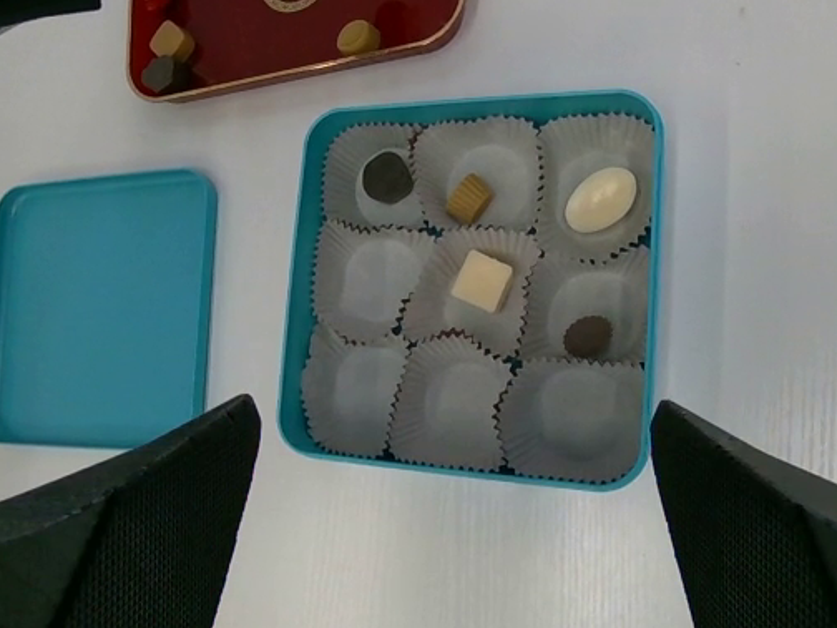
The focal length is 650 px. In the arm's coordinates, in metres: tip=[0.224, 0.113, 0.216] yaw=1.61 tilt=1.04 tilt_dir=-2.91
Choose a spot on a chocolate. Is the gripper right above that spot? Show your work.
Chocolate: at (588, 336)
Going straight down, the gripper lands at: (581, 420)
Gap right in the picture ≈ 0.007 m
Gap up in the picture ≈ 0.042 m
Picture right, in the arm's axes = (cos(yaw), sin(yaw)) = (cos(1.61), sin(1.61)) = (-0.039, 0.999)
Picture up, in the arm's axes = (-sin(yaw), cos(yaw)) = (-0.999, -0.039)
Move = gap right × picture right + gap up × picture up = 0.007 × (-0.039, 0.999) + 0.042 × (-0.999, -0.039) = (-0.042, 0.005) m
Goal = tip + move = (0.224, 0.113) + (-0.042, 0.005) = (0.182, 0.118) m
Length of the move = √((-0.042)² + 0.005²) = 0.042 m
Lined up (within 0.02 m)? 0.042 ≥ 0.02, so no
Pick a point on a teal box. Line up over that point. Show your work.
Teal box: at (540, 110)
Going straight down, the gripper lands at: (581, 420)
Gap right in the picture ≈ -0.012 m
Gap up in the picture ≈ 0.155 m
Picture right, in the arm's axes = (cos(yaw), sin(yaw)) = (cos(1.61), sin(1.61)) = (-0.039, 0.999)
Picture up, in the arm's axes = (-sin(yaw), cos(yaw)) = (-0.999, -0.039)
Move = gap right × picture right + gap up × picture up = -0.012 × (-0.039, 0.999) + 0.155 × (-0.999, -0.039) = (-0.154, -0.018) m
Goal = tip + move = (0.224, 0.113) + (-0.154, -0.018) = (0.070, 0.095) m
Length of the move = √((-0.154)² + (-0.018)²) = 0.155 m
Lined up before moving (within 0.02 m)? 0.155 ≥ 0.02, so no
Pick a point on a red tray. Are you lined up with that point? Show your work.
Red tray: at (264, 29)
Going straight down, the gripper lands at: (581, 420)
Gap right in the picture ≈ -0.201 m
Gap up in the picture ≈ 0.256 m
Picture right, in the arm's axes = (cos(yaw), sin(yaw)) = (cos(1.61), sin(1.61)) = (-0.039, 0.999)
Picture up, in the arm's axes = (-sin(yaw), cos(yaw)) = (-0.999, -0.039)
Move = gap right × picture right + gap up × picture up = -0.201 × (-0.039, 0.999) + 0.256 × (-0.999, -0.039) = (-0.248, -0.211) m
Goal = tip + move = (0.224, 0.113) + (-0.248, -0.211) = (-0.024, -0.098) m
Length of the move = √((-0.248)² + (-0.211)²) = 0.326 m
Lined up (within 0.02 m)? 0.326 ≥ 0.02, so no
